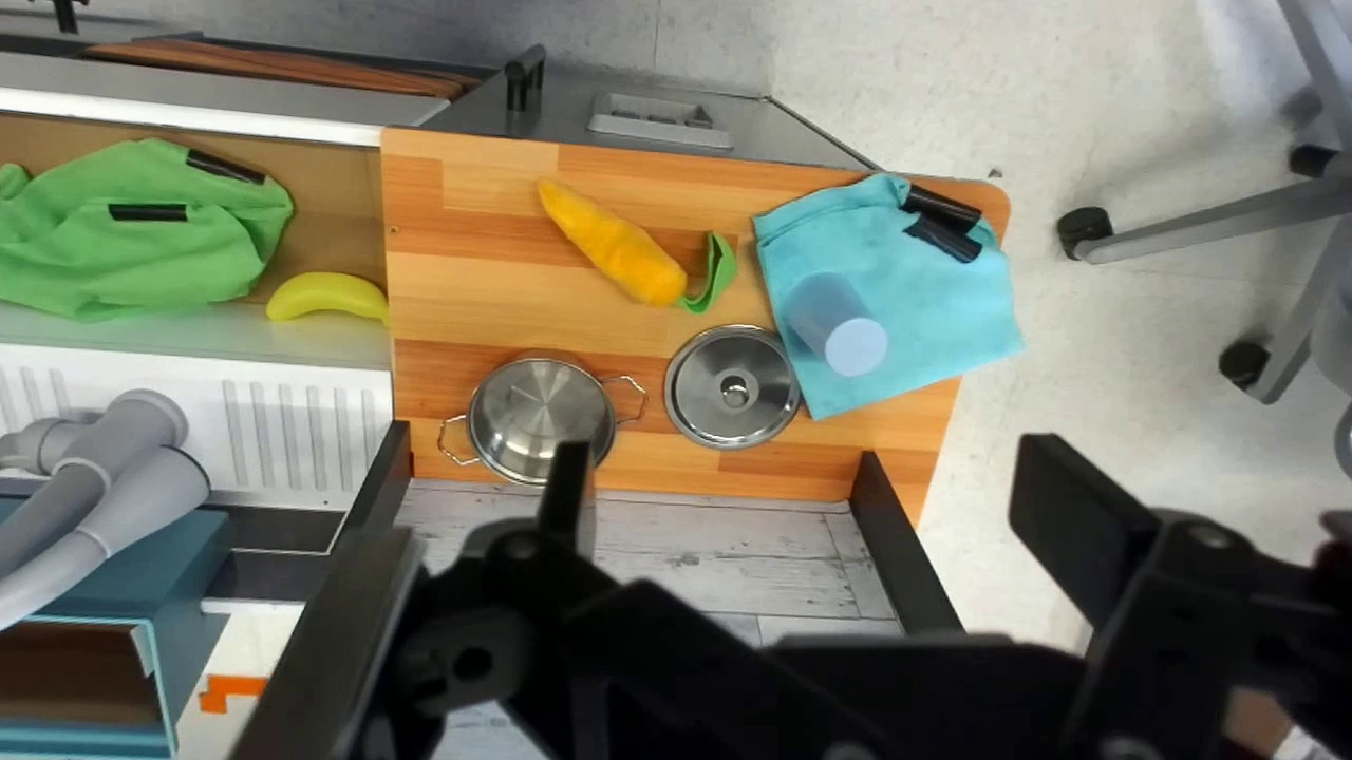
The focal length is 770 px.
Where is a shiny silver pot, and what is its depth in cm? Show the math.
Position in the image: (540, 411)
Edge pixels: (522, 483), (564, 352)
Size in the image = √((564 − 522)² + (483 − 352)²) = 138 px
Actual size ≈ 9.7 cm
Distance = focal length × actual size ÷ size in the image = 770 × 9.7 ÷ 138 = 54.1 cm
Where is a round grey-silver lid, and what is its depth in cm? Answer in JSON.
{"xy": [732, 387], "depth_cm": 53.8}
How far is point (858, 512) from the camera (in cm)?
54.3
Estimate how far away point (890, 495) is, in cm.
50.6
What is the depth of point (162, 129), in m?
0.527
